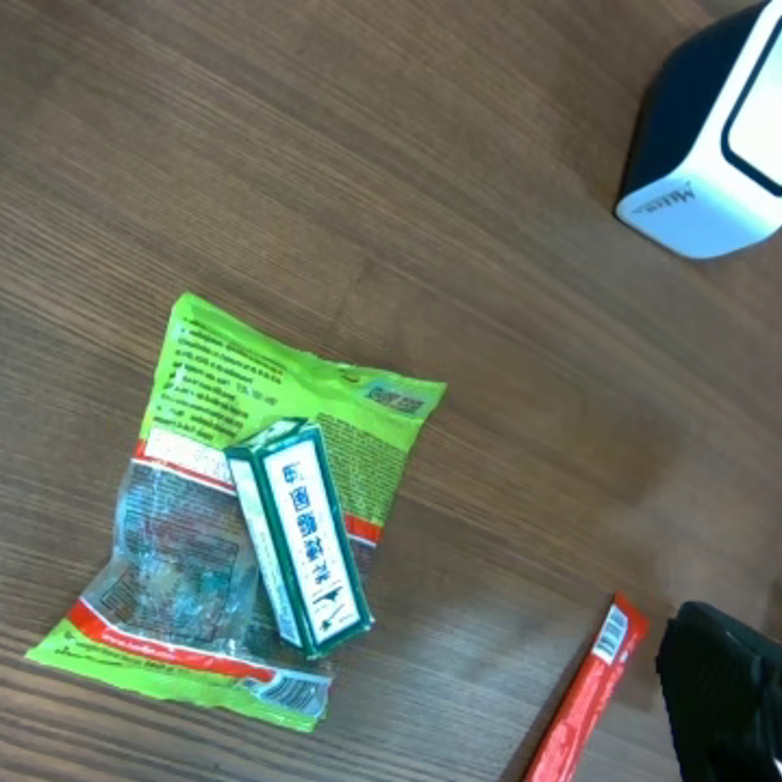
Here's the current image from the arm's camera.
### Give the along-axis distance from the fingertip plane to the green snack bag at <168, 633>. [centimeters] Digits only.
13.9

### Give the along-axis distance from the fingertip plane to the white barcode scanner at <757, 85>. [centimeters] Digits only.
33.4

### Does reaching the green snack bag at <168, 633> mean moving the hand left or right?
left

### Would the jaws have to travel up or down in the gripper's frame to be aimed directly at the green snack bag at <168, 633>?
down

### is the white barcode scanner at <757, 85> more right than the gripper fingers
yes

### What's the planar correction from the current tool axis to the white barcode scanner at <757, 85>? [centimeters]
23.4 to the right, 5.6 up

